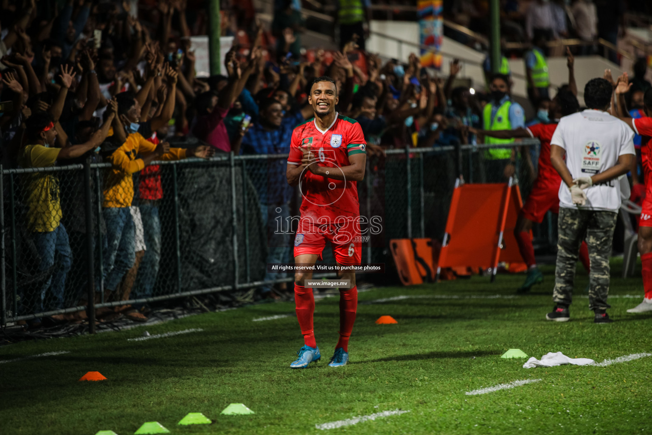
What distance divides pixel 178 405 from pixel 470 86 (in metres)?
28.9

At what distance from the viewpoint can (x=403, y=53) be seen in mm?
49000

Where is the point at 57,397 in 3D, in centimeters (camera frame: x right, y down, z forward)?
(-192, 129, 1352)

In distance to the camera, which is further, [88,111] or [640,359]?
[88,111]

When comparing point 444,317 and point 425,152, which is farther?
point 425,152

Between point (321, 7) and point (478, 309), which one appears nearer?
point (478, 309)

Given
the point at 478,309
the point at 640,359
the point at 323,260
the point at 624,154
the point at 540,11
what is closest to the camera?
the point at 640,359

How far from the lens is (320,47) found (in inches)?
1758

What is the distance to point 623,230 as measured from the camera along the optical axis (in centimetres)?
3136

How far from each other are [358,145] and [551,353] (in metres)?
2.28

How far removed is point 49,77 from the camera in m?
23.0

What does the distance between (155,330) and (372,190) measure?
7220 mm

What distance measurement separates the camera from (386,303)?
23.2m

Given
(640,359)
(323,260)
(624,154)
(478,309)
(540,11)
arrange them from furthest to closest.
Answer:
(540,11), (323,260), (478,309), (624,154), (640,359)

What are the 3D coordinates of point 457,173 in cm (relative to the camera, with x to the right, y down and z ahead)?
(199, -66, 2862)

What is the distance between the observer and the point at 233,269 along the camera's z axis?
927 inches

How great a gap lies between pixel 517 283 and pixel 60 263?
27.8 feet

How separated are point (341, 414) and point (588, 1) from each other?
141 ft

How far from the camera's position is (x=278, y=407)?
12352 mm

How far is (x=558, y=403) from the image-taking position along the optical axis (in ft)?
40.2

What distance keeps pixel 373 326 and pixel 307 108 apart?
713 cm

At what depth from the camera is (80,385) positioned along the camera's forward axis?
47.0 feet

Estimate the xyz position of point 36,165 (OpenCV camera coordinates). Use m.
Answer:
(-2.92, -0.52, 19.00)
